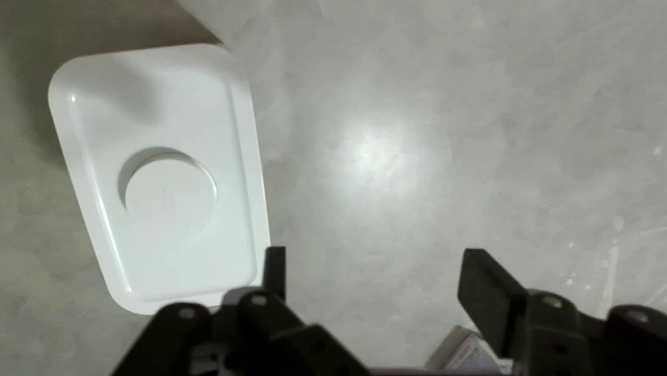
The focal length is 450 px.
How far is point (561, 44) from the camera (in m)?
0.410
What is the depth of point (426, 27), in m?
0.391
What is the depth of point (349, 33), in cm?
38.6
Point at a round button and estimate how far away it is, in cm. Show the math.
Location: (171, 186)
Edge pixels: (131, 177), (211, 217)
Span in the image = √((211 - 131)² + (217 - 177)²) = 89 px
Physical span ≈ 4.8 cm
Distance from the camera = focal length × physical span / span in the image = 450 × 4.8 / 89 = 24.3 cm
